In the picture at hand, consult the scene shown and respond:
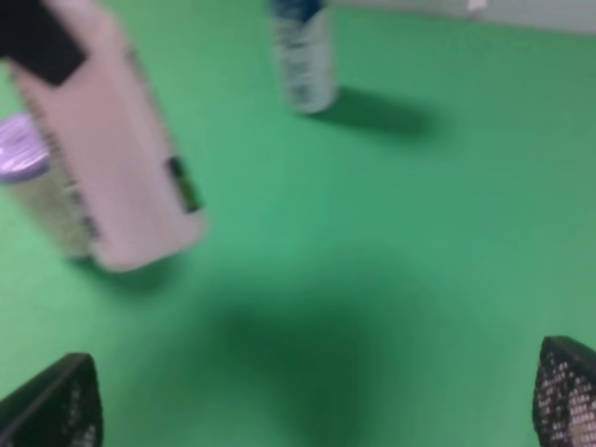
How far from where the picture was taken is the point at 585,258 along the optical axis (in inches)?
16.12

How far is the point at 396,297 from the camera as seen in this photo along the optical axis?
405 millimetres

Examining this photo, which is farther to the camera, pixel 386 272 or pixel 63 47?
pixel 386 272

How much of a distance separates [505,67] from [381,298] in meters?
0.28

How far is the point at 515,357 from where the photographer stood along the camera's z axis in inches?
14.59

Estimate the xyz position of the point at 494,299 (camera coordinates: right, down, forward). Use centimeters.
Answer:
(14.0, 5.0, 39.7)

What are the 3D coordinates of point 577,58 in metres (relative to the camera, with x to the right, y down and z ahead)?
(0.269, -0.162, 0.540)

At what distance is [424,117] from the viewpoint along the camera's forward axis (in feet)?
1.68

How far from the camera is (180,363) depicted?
392 mm

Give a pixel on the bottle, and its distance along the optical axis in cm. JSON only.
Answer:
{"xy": [113, 158], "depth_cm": 24.2}

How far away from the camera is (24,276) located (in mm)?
453

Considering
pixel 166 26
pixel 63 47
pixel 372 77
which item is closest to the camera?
pixel 63 47

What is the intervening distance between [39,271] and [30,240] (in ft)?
0.12

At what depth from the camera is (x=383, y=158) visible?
1.596 feet

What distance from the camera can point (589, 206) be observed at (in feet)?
1.43

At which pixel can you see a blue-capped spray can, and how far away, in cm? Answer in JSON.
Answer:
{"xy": [303, 51], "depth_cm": 45.4}

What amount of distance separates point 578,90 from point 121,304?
0.44m

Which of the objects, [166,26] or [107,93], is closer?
[107,93]

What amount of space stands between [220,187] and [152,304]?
0.392ft
